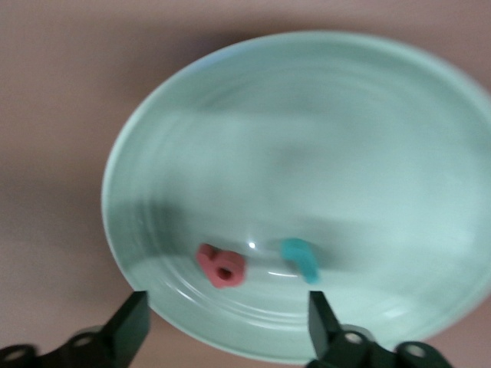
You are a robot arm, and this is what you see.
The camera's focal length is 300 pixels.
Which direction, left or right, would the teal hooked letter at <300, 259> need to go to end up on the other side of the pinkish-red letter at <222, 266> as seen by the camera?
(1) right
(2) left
(2) left
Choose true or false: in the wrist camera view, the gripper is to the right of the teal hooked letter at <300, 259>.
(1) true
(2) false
(2) false
